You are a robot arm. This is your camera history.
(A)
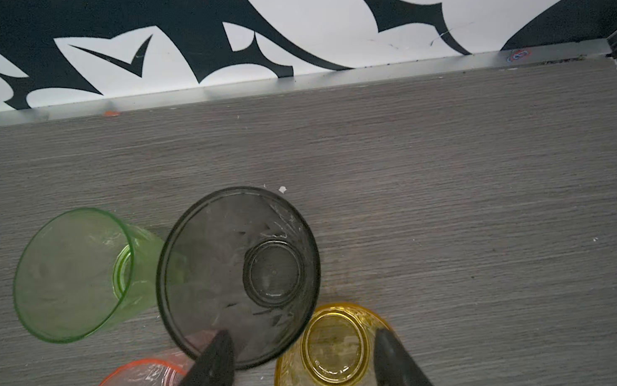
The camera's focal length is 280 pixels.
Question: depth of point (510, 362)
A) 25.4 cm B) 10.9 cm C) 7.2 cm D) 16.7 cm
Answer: A) 25.4 cm

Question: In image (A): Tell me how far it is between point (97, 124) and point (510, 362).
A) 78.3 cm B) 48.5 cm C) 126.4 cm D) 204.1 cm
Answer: B) 48.5 cm

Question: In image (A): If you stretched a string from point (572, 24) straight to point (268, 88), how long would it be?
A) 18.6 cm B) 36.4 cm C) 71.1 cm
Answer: B) 36.4 cm

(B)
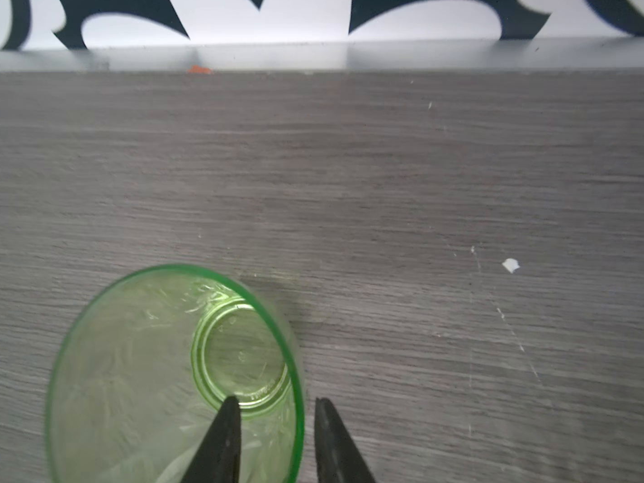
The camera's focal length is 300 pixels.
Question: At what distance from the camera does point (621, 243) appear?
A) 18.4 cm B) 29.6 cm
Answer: A) 18.4 cm

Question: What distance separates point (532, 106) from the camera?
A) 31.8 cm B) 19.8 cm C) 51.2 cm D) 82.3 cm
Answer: B) 19.8 cm

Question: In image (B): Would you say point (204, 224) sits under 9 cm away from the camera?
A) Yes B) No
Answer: B) No

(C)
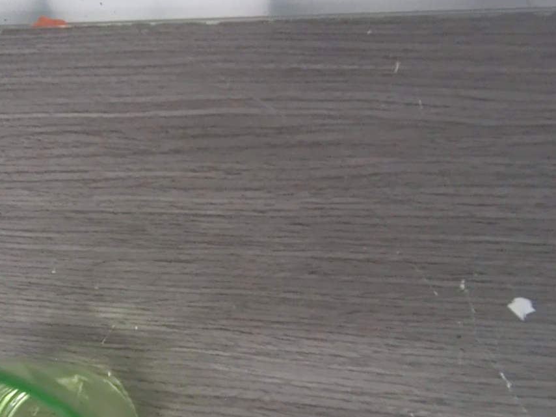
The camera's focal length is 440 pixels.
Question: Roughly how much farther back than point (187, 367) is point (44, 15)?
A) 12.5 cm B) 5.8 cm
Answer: B) 5.8 cm

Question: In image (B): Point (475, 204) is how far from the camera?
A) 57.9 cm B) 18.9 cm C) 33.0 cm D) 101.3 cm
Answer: B) 18.9 cm

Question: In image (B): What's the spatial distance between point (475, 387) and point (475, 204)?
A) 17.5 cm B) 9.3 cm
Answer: B) 9.3 cm

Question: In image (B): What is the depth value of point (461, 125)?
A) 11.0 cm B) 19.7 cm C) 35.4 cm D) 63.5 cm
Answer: B) 19.7 cm

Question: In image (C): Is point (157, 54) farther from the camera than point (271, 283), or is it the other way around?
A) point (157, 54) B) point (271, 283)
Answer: A) point (157, 54)

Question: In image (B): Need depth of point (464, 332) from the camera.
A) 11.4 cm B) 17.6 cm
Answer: B) 17.6 cm

